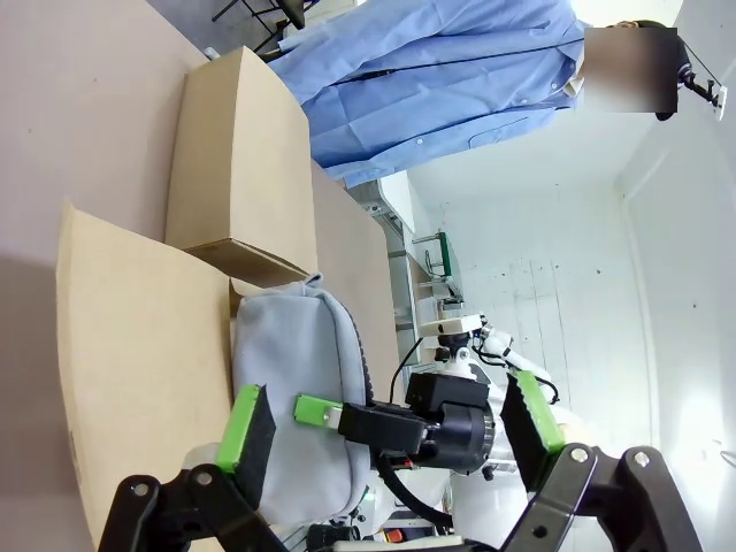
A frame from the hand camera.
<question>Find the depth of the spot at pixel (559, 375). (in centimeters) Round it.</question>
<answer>about 315 centimeters</answer>
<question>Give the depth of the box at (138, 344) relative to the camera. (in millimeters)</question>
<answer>about 213 millimeters</answer>
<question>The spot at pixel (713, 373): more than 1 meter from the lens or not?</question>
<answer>yes</answer>
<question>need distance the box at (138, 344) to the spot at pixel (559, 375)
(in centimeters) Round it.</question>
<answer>about 348 centimeters</answer>
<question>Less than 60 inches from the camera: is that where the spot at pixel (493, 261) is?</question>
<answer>no</answer>
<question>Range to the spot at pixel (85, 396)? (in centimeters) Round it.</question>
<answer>about 16 centimeters</answer>
